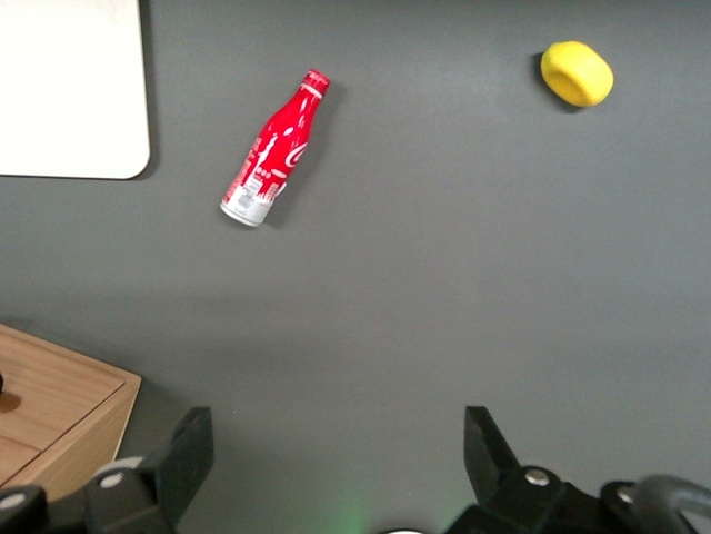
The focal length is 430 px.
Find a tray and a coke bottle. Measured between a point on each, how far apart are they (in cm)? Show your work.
Tray: pixel (70, 89), depth ~ 49.9 cm
Coke bottle: pixel (274, 151), depth ~ 47.5 cm
Gap in the image plane ~ 25.9 cm
Depth gap = 49.9 - 47.5 = 2.4 cm
Straight-line distance = sqrt(gap in the image plane**2 + depth gap**2) = sqrt(25.9**2 + 2.4**2) = 26.0 cm
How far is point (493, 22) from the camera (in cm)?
48.7
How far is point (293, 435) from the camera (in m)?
0.603
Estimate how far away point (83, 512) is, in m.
0.090
